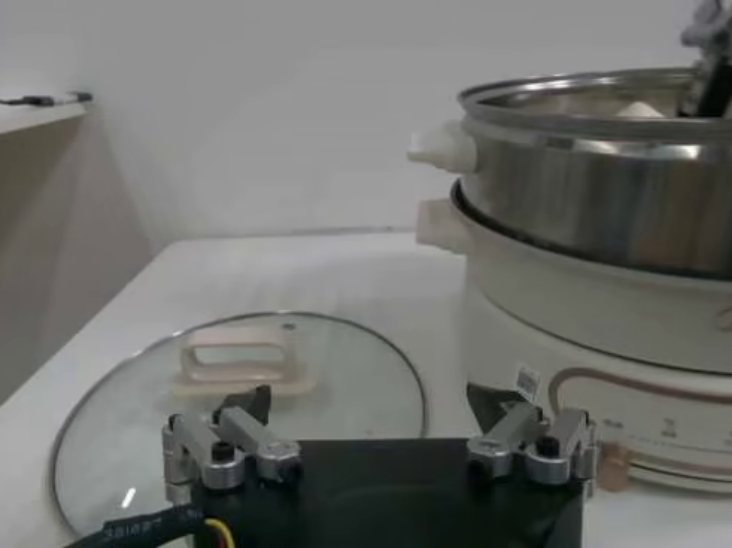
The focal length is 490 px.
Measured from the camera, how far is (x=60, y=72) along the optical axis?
64.5 cm

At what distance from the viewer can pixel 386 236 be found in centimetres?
71.2

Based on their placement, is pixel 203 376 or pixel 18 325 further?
pixel 18 325

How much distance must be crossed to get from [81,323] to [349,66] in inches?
23.66

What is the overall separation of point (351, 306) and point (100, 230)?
0.45m

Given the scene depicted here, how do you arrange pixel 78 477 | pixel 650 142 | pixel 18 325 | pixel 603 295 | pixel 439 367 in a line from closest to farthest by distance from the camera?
pixel 650 142 < pixel 603 295 < pixel 78 477 < pixel 439 367 < pixel 18 325

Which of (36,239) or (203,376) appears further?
(36,239)

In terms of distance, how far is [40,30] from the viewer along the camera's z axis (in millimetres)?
625

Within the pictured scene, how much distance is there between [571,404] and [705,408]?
0.07 meters

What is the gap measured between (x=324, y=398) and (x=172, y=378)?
0.457ft

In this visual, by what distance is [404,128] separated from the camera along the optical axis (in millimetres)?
672

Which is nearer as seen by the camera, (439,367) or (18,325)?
(439,367)

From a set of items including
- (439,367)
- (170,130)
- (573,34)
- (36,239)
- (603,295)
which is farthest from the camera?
(36,239)

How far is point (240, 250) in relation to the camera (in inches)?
26.85

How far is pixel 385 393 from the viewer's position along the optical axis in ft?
1.29

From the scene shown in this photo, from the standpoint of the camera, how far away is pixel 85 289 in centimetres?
77.3

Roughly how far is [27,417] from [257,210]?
0.41 m

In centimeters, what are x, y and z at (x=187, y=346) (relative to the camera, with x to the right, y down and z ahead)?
(-13.2, 5.3, 35.5)

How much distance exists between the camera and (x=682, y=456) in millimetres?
279

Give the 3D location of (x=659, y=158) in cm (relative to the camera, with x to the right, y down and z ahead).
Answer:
(13.1, -5.2, 22.4)

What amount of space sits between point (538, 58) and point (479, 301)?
1.386 feet

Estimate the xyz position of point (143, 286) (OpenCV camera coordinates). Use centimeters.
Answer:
(-27.7, 1.6, 59.6)

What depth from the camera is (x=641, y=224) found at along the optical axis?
24.0 centimetres
